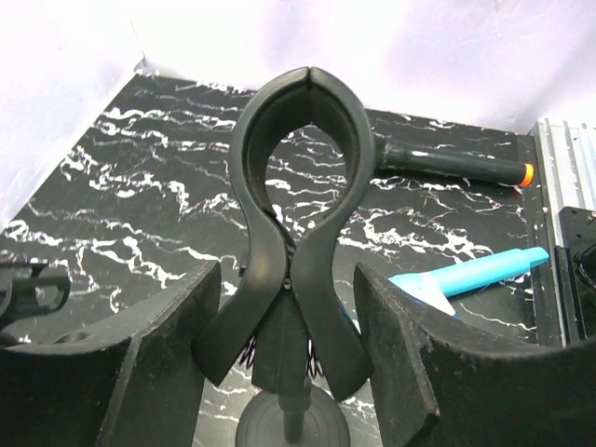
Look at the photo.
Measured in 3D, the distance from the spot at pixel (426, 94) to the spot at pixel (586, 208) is 29.7 centimeters.
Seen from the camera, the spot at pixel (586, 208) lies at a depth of 51.7 centimeters.
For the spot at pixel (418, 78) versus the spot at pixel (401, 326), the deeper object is the spot at pixel (418, 78).
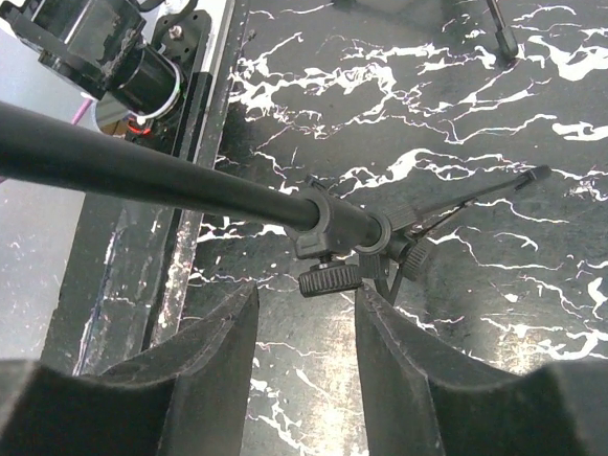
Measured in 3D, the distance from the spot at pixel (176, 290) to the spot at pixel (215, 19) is 28.7 centimeters.
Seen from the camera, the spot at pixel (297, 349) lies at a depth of 31.0 centimeters.
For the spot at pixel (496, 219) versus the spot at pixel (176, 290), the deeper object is the spot at pixel (176, 290).
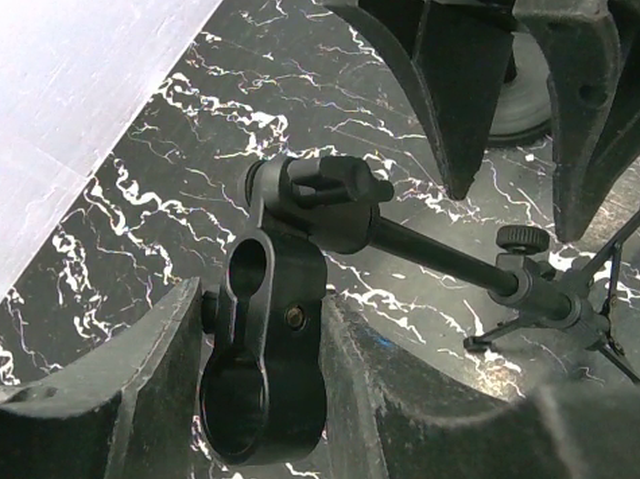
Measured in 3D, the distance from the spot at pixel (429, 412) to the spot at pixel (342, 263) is 41.5 centimeters.
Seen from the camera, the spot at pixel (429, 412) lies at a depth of 6.3 centimeters.
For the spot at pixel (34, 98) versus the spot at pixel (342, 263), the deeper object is the spot at pixel (34, 98).
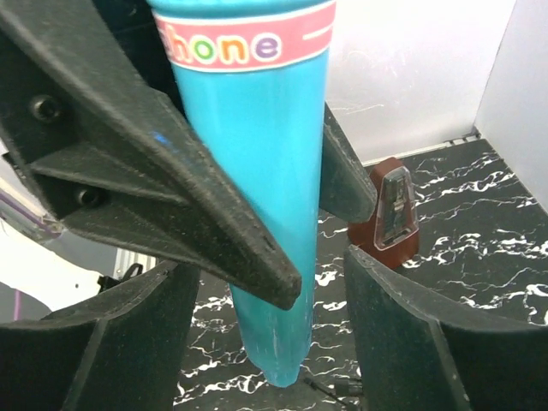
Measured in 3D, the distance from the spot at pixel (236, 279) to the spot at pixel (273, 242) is 1.7 centimeters.
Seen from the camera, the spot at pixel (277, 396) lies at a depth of 49.8 centimeters.
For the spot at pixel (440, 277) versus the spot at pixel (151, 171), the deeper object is the spot at pixel (440, 277).
